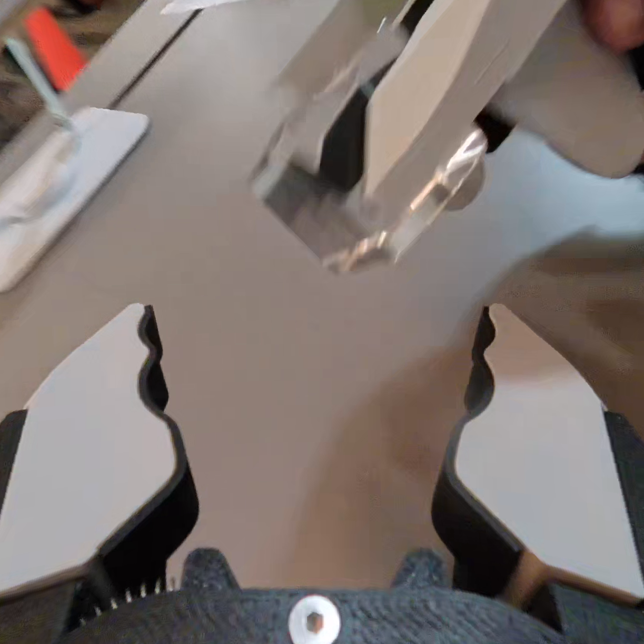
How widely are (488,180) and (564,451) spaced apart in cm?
19.1

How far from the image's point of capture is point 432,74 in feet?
0.266

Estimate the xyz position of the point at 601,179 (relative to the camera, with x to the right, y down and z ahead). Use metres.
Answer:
(0.133, -0.067, 0.204)

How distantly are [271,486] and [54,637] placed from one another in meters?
0.151

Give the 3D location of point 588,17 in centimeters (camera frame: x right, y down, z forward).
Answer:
(5.6, -6.3, 9.1)

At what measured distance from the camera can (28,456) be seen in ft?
0.245

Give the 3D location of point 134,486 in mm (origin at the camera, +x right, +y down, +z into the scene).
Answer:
(-31, 28, 70)

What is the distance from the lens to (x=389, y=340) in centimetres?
20.9

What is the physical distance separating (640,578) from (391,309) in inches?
6.53

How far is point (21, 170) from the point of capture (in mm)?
512

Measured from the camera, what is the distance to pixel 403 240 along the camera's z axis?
0.311 feet

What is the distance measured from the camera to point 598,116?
0.314 ft

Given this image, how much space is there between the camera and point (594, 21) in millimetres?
90

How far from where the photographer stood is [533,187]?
21.8 cm

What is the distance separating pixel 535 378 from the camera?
0.305ft
